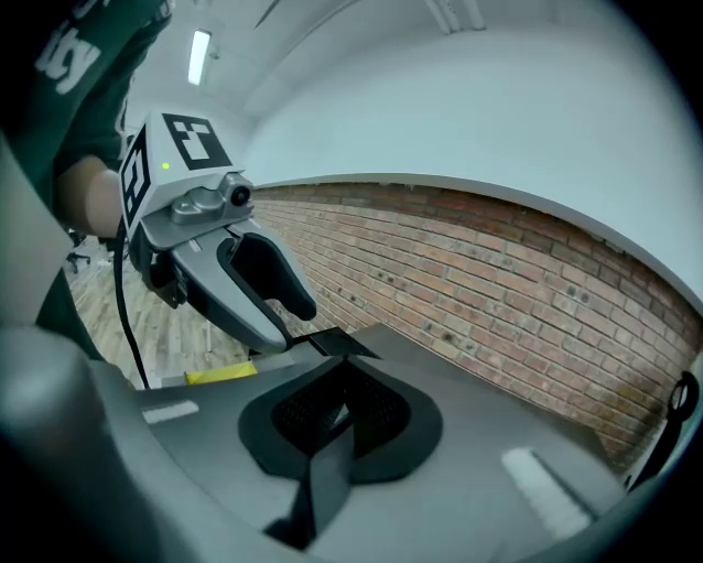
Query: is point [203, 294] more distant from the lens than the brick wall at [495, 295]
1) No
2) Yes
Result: 1
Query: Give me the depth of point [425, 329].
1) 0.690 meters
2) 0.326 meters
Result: 1
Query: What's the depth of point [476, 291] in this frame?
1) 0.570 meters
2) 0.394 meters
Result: 1
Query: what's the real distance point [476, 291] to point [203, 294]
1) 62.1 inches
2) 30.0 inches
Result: 2
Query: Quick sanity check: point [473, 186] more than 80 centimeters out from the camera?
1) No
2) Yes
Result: 1
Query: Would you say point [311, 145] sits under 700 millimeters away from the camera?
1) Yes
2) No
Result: 2
